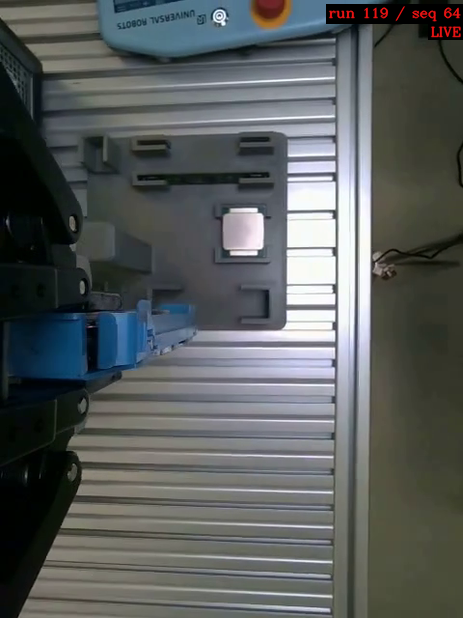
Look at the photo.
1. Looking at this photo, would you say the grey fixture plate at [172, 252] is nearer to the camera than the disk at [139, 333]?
no
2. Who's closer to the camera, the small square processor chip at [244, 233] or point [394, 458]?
the small square processor chip at [244, 233]
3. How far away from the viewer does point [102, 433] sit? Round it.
17 in
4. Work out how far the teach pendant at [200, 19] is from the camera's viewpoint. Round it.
14 in
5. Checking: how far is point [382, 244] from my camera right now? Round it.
47 in
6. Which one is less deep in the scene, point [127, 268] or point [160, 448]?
point [127, 268]
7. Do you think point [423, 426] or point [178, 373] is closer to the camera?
point [178, 373]
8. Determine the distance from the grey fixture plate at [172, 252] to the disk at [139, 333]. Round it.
11 in
